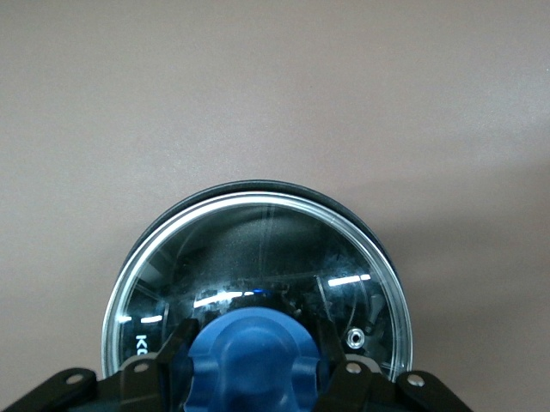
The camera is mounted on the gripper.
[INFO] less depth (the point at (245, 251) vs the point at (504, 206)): the point at (245, 251)
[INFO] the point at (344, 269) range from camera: 18.1cm
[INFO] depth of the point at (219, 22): 26.9cm
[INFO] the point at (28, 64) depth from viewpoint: 26.6cm
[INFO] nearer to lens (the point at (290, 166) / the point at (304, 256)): the point at (304, 256)
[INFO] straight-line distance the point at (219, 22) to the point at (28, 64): 15.7cm
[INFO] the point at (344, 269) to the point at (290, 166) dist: 11.7cm
